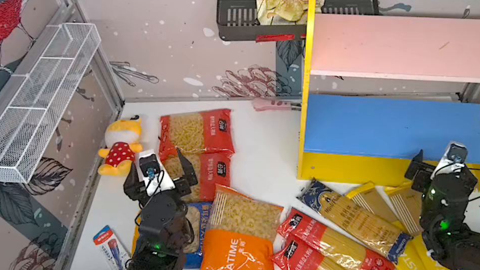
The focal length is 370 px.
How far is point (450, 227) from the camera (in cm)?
69.4
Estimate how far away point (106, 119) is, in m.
1.248
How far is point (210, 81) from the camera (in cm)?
123.5
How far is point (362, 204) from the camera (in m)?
0.954
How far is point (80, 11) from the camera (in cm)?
100.8
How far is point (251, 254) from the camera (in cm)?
83.3
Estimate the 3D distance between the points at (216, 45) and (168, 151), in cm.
35.8
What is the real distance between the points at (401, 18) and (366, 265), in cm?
57.9
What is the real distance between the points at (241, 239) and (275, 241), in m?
0.101
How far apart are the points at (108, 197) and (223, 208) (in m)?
0.351
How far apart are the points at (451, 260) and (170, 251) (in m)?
0.504
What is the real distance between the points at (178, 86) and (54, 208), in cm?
52.3
